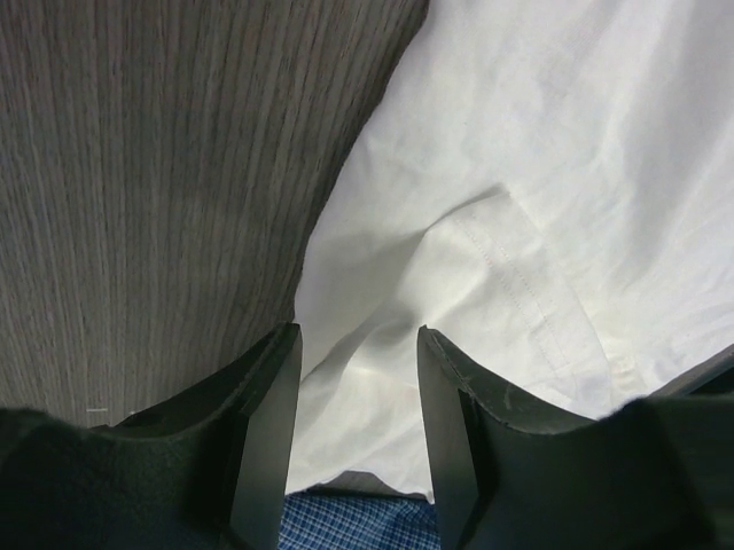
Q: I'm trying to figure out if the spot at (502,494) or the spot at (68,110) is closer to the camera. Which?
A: the spot at (502,494)
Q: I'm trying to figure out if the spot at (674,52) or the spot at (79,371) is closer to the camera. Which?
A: the spot at (674,52)
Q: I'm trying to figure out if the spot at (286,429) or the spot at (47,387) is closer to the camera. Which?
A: the spot at (286,429)
